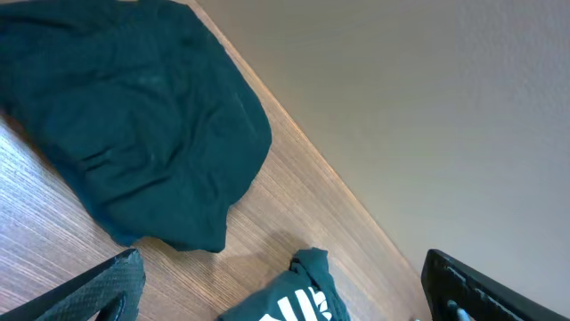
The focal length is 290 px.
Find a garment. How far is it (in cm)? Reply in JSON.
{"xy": [127, 94], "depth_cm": 30.4}
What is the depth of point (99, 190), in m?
0.28
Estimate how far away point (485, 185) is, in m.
0.52
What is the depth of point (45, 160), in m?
0.33
